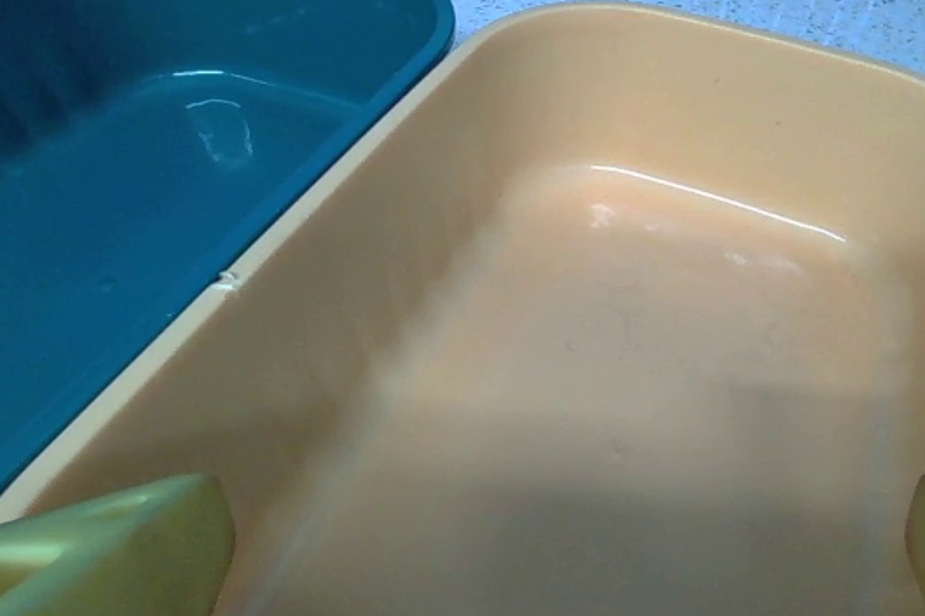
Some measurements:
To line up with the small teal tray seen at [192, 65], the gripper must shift left.
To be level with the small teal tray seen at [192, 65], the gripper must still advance 21.9 cm.
